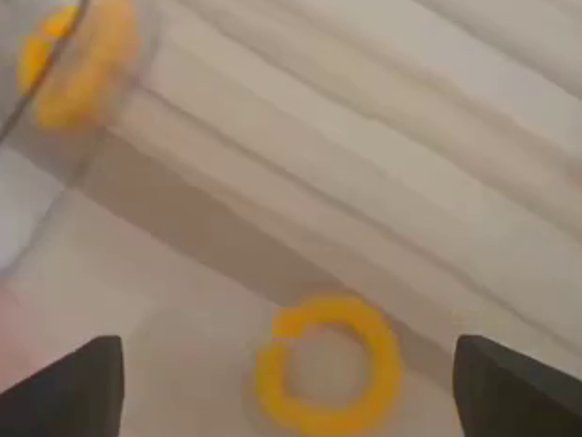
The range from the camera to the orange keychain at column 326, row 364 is 23.5cm.
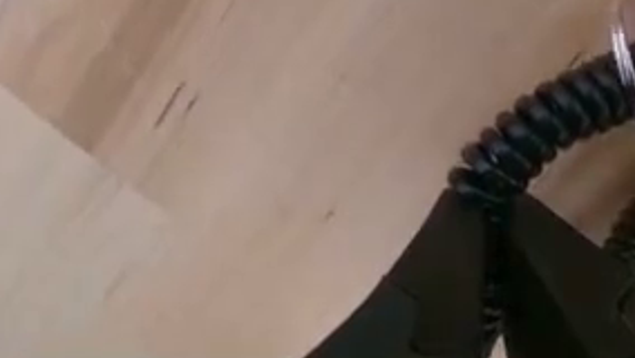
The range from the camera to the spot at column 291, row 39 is 12.4cm.
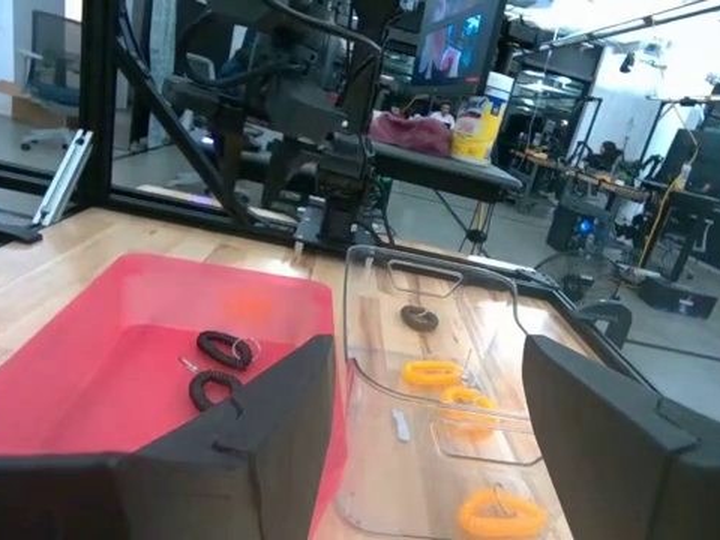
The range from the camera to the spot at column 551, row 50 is 478.7cm.
